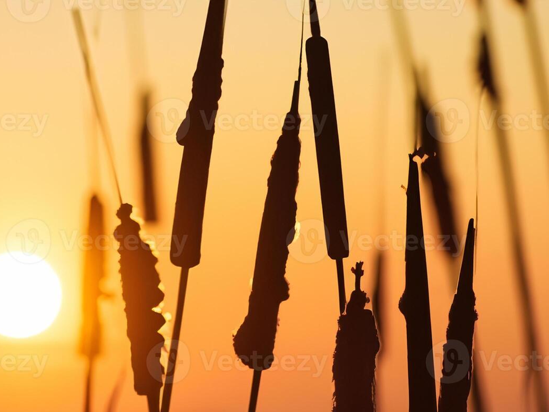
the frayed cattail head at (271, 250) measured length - 7.2 in
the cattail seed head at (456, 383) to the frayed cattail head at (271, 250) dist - 5.8 in
